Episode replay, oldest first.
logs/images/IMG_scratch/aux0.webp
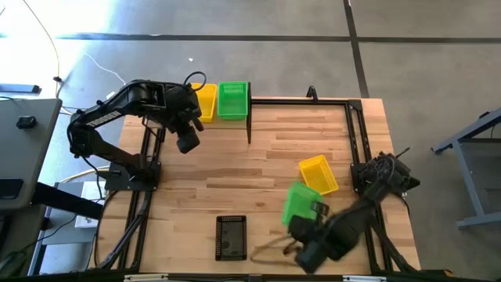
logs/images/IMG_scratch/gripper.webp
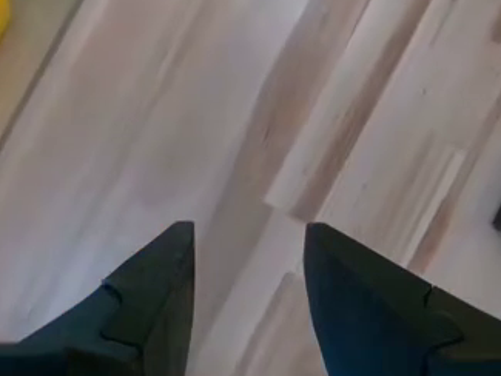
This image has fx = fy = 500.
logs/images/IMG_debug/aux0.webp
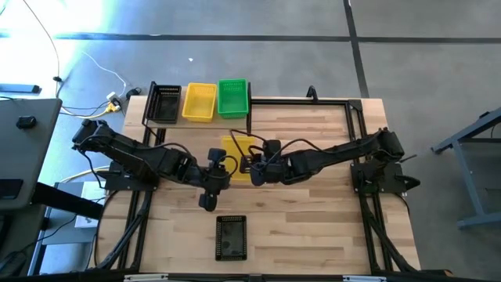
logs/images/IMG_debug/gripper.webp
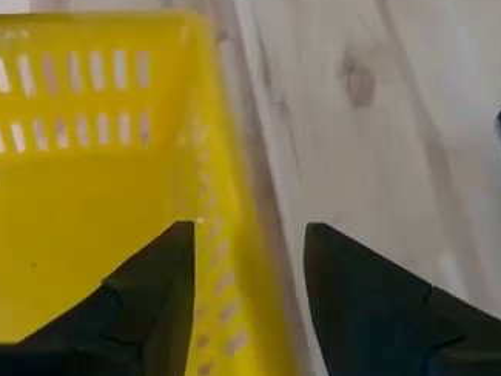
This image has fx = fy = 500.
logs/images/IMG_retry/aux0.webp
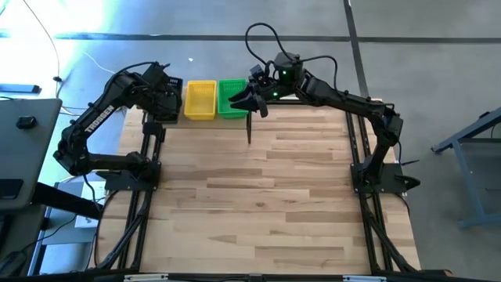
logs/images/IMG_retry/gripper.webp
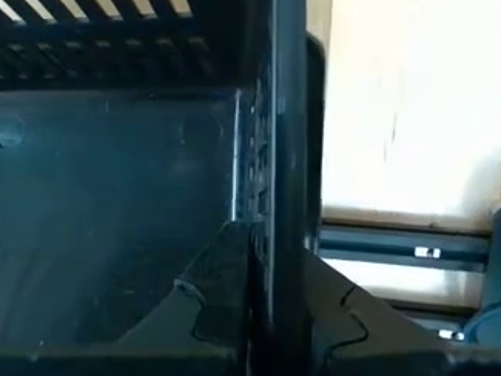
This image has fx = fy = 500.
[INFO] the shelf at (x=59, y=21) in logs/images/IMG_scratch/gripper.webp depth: 23 centimeters
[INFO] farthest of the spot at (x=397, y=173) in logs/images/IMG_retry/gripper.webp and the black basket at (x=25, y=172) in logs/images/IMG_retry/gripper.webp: the spot at (x=397, y=173) in logs/images/IMG_retry/gripper.webp
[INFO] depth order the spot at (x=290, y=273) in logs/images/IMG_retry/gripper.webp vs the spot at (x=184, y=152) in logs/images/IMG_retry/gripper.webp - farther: the spot at (x=184, y=152) in logs/images/IMG_retry/gripper.webp
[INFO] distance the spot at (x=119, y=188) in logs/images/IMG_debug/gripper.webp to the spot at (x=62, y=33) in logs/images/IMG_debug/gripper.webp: 7 centimeters
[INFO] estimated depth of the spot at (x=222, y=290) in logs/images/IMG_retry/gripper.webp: 7 centimeters
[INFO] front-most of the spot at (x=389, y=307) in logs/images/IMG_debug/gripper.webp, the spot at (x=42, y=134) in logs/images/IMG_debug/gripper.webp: the spot at (x=389, y=307) in logs/images/IMG_debug/gripper.webp
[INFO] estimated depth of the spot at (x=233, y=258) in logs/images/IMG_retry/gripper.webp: 9 centimeters
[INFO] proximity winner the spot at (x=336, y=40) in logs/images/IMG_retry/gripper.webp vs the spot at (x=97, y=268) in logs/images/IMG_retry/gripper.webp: the spot at (x=97, y=268) in logs/images/IMG_retry/gripper.webp
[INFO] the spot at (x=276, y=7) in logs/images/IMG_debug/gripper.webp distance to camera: 34 centimeters
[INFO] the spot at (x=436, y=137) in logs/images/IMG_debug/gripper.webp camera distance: 30 centimeters
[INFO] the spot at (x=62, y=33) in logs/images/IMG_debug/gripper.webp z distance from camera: 16 centimeters
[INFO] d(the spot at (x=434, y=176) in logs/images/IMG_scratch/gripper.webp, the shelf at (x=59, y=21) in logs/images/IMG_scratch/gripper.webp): 32 centimeters
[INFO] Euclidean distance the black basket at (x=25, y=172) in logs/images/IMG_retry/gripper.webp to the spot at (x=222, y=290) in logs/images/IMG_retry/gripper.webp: 12 centimeters
